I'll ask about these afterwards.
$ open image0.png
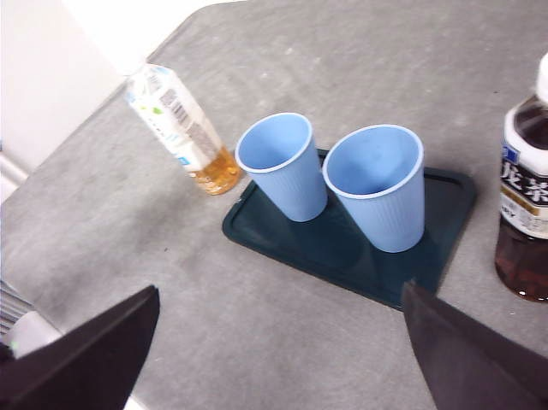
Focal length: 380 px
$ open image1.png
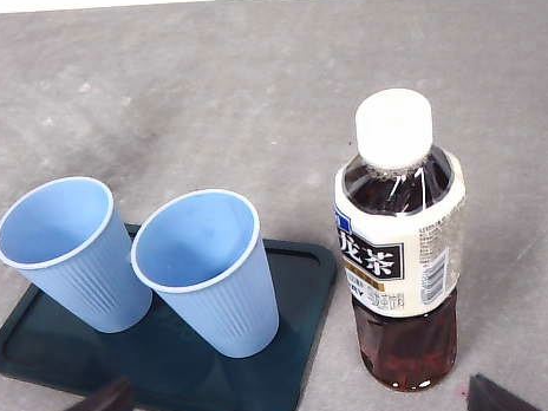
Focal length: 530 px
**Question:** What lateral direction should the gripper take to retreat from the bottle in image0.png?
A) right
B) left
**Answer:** A

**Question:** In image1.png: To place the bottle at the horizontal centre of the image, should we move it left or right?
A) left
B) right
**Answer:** A

